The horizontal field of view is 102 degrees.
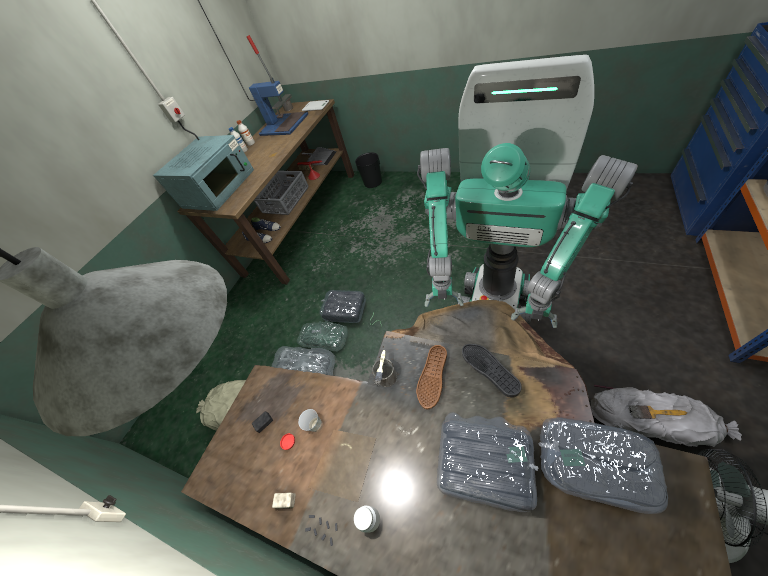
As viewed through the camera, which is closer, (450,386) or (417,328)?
(450,386)

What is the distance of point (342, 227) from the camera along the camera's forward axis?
296.4 centimetres

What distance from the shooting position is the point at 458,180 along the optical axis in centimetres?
302.5

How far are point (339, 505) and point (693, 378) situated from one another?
1862 millimetres

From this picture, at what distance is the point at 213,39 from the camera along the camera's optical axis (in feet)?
7.56

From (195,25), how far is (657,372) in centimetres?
362.2

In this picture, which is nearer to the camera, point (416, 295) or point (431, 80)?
point (416, 295)

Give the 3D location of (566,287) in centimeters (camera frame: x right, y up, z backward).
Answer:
(122.0, 0.3, -209.2)

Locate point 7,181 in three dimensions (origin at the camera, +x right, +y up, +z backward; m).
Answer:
(-1.775, 0.502, -1.474)

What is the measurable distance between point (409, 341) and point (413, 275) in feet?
3.38

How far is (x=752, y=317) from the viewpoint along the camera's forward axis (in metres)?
1.65

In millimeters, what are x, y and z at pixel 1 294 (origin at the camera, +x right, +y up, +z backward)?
(-1842, -31, -1506)

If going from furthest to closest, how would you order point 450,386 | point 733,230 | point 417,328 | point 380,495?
point 733,230
point 417,328
point 450,386
point 380,495

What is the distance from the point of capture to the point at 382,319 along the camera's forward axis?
2.25 meters

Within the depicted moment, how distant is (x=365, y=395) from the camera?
135.6 centimetres

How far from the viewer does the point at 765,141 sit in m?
1.61

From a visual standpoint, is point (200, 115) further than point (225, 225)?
No

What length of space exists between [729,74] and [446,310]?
2.34 metres

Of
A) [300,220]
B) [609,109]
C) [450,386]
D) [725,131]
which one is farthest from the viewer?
[300,220]

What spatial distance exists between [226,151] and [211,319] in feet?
6.96

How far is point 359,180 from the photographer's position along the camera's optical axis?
3384 millimetres

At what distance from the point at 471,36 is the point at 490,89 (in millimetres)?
1598

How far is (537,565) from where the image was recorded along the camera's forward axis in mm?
933
